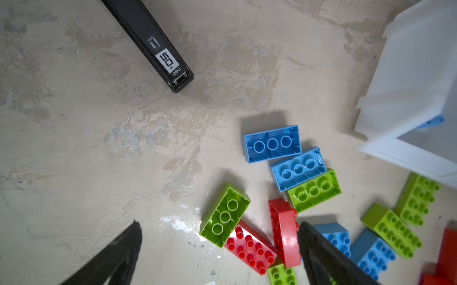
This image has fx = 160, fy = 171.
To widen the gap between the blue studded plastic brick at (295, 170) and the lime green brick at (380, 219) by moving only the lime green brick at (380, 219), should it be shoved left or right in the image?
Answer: right
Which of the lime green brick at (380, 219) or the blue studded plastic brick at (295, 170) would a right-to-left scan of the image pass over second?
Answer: the blue studded plastic brick
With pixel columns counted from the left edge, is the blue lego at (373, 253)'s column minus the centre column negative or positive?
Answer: positive
